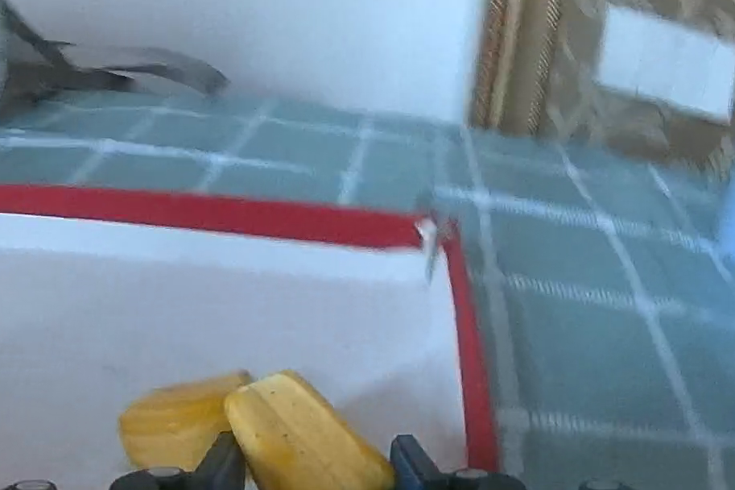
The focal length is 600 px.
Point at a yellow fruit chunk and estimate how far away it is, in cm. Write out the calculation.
Position in the image: (323, 481)
Endpoints: (258, 485), (352, 430)
Size in the image = sqrt((352 - 258)**2 + (485 - 430)**2) = 109 px
Real size ~ 2.4 cm
Depth = focal length * real size / size in the image = 600 * 2.4 / 109 = 13.2 cm
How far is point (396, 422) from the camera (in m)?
0.210
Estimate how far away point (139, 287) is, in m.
0.266
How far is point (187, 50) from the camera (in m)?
0.689
